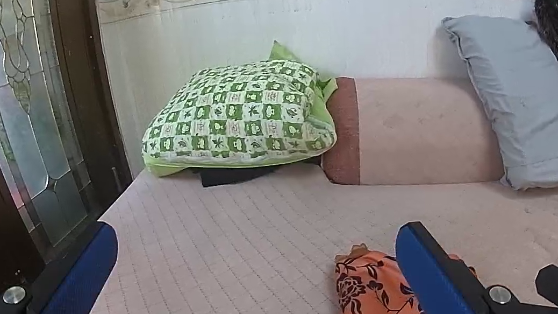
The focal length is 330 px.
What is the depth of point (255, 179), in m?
0.86
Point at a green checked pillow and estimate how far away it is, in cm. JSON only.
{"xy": [239, 125], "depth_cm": 78.1}
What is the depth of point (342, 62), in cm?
108.3
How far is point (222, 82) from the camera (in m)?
0.87
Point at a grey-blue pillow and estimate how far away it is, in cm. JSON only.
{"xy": [524, 97], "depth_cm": 64.3}
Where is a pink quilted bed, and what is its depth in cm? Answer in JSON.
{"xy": [245, 253], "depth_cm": 60.6}
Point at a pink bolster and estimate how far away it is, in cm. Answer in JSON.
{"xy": [410, 130], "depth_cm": 81.0}
